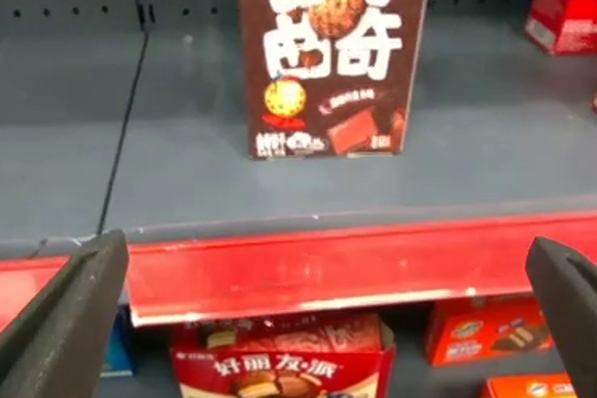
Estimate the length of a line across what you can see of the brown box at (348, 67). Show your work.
Physical size ≈ 8.8 cm
Edge pixels: (245, 67), (413, 67)
Size in pixels = 413 - 245 = 168 px
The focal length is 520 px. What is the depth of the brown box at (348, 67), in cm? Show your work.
Distance from the camera = focal length * physical size / size in pixels = 520 * 8.8 / 168 = 27.2 cm
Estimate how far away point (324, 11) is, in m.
0.252
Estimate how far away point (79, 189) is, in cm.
29.1
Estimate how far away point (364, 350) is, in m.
0.588
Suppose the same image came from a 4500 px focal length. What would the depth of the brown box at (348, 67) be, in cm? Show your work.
Distance from the camera = focal length * physical size / size in pixels = 4500 * 8.8 / 168 = 235.7 cm
